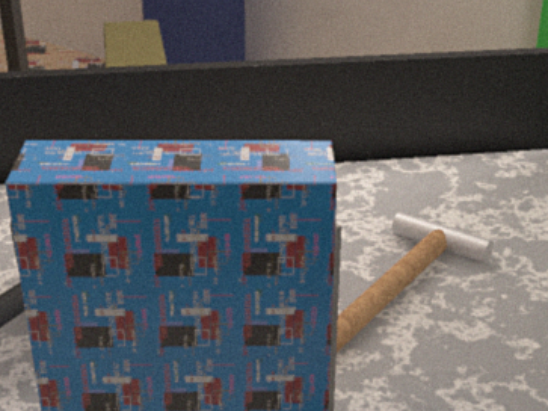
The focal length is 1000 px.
Question: Compute the depth difference, point column 162, row 71 minus the hammer at column 409, row 268.
A: 129 mm B: 193 mm C: 431 mm D: 289 mm
Answer: B

Question: What's the camera-distance offset of point column 203, row 120 beyond the box at column 180, row 342?
A: 626 mm B: 1241 mm
Answer: A

Question: Which object, point column 264, row 68 or point column 245, row 396, has more distance to the camera?
A: point column 245, row 396 B: point column 264, row 68
Answer: B

Question: Estimate depth: point column 349, row 319.
A: 1292 mm B: 654 mm C: 1815 mm D: 919 mm
Answer: D

Question: i need the depth for point column 304, row 299
A: 592 mm B: 906 mm
Answer: A

Question: Along the viewing direction, how far away is point column 116, row 377?
A: 305 mm B: 617 mm
Answer: B

Question: What's the straight distance from the box at column 180, row 342 over to the hammer at column 409, row 268?
A: 121 mm B: 63 mm C: 231 mm D: 442 mm
Answer: D

